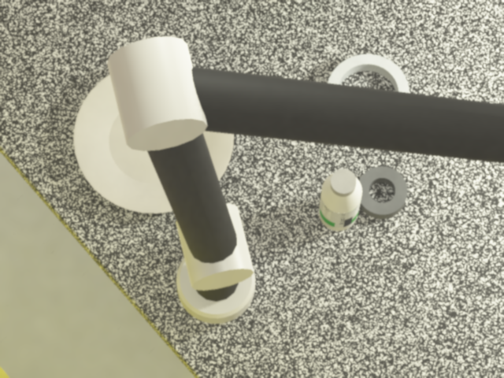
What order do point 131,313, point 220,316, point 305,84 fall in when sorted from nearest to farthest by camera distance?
point 305,84 → point 220,316 → point 131,313

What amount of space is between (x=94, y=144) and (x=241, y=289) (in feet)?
0.858

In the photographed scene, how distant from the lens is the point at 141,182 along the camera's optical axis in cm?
249.7

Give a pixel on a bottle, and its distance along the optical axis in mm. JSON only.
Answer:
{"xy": [340, 200], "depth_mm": 2388}

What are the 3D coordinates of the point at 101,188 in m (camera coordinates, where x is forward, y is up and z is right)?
(2.480, 0.000, -0.183)

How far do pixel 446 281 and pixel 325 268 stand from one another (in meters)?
0.147

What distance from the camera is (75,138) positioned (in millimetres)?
2497

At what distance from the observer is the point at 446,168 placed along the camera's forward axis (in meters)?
2.510

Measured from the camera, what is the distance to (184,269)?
2433 millimetres

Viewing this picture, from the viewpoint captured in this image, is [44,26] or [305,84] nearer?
[305,84]

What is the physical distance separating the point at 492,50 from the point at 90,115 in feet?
1.664

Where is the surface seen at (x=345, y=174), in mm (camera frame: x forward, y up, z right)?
(2375, 17, 108)

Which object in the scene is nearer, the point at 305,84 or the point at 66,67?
the point at 305,84

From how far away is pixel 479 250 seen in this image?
2480 mm

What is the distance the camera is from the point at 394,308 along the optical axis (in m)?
2.457

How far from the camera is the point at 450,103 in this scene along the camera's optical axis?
1.878 meters

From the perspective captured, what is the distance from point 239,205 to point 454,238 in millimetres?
264

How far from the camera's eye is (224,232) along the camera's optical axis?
2.169 m
